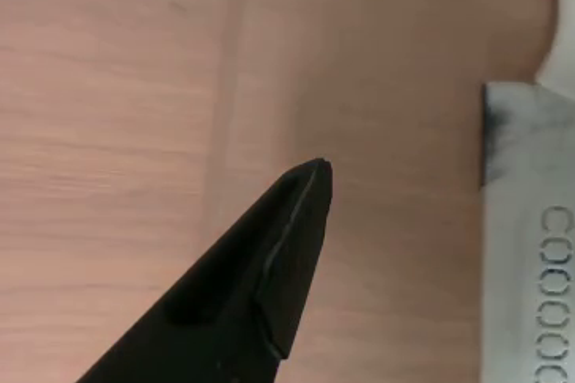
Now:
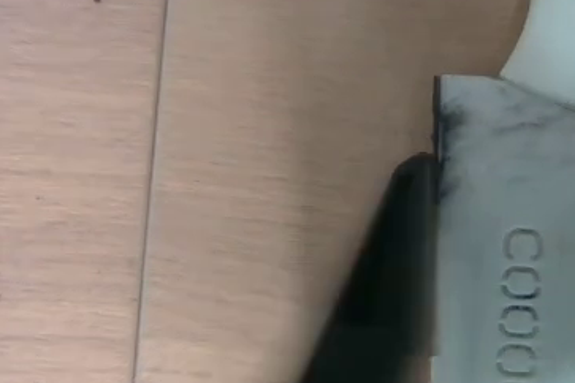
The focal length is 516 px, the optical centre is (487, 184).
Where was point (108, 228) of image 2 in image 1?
[180, 197]
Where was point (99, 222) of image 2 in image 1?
[172, 191]
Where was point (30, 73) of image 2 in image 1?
[121, 66]
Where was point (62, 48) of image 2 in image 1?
[148, 46]
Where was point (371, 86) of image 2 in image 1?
[404, 86]
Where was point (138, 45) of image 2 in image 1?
[211, 46]
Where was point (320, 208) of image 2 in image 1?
[358, 185]
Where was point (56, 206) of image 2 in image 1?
[137, 177]
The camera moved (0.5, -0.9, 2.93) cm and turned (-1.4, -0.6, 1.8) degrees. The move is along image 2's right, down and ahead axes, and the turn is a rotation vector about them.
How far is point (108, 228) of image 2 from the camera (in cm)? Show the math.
Same point in image 1: (180, 197)
Lens distortion: small
With the camera's turn undone = (180, 197) rotated by (1.4, 0.6, -1.8) degrees = (188, 194)
Disparity in x = 188 - 108 = 80 px
Pixels from centre = 188 - 487 = -299 px
Depth = (focal length * move right - pixels from centre * move ahead) / disparity = (516 * 0.5 - (-299) * 2.93) / 80 = (258 - (-876.07)) / 80 = 1134.07 / 80 = 14.2 cm
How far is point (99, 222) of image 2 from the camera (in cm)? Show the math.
Same point in image 1: (172, 191)
Lens distortion: small
With the camera's turn undone = (172, 191) rotated by (1.4, 0.6, -1.8) degrees = (180, 188)
Disparity in x = 180 - 99 = 81 px
Pixels from centre = 180 - 487 = -307 px
Depth = (focal length * move right - pixels from centre * move ahead) / disparity = (516 * 0.5 - (-307) * 2.93) / 81 = (258 - (-899.51)) / 81 = 1157.51 / 81 = 14.3 cm
